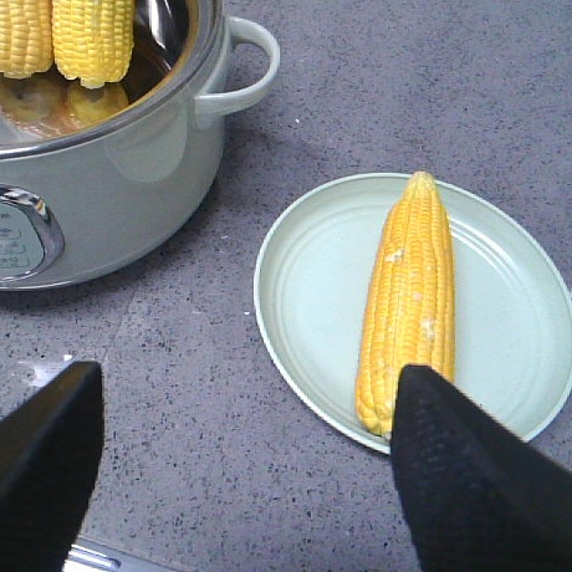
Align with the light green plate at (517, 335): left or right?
Right
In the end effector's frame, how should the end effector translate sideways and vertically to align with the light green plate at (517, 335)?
Right: 166 mm, then down: 112 mm
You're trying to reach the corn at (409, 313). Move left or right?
Right
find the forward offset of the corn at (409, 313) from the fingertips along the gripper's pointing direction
207 mm
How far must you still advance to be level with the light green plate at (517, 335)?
237 mm
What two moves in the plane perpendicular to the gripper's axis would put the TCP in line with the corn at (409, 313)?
Right: 89 mm, then down: 83 mm
